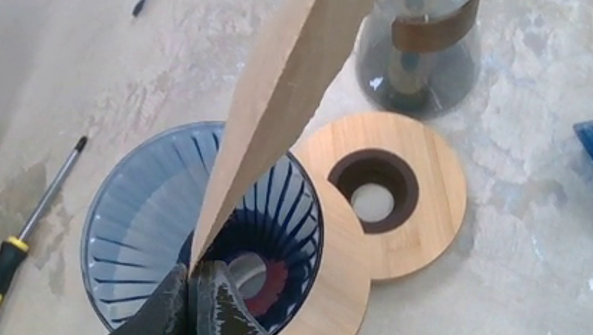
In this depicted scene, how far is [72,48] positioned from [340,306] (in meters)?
0.386

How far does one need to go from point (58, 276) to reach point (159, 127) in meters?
0.141

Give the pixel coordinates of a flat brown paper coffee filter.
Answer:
[310,38]

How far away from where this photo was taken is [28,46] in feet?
1.802

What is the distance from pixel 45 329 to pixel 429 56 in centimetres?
32.9

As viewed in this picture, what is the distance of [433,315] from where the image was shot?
407 mm

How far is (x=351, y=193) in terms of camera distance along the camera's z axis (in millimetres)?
447

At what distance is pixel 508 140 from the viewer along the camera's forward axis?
1.483 feet

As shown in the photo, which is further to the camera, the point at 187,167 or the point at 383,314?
the point at 383,314

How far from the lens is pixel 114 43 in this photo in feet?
1.759

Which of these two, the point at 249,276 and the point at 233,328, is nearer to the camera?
the point at 233,328

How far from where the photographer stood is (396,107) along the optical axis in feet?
1.482

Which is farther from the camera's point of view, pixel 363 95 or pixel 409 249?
pixel 363 95

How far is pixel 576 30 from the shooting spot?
1.580 ft

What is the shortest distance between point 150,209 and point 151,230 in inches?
0.40

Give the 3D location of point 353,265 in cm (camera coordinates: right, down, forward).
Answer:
(2.5, 4.4, 28.1)

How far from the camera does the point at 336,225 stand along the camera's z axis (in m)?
0.290

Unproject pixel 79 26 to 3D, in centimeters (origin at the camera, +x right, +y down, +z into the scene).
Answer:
(-19.9, -12.9, 55.1)
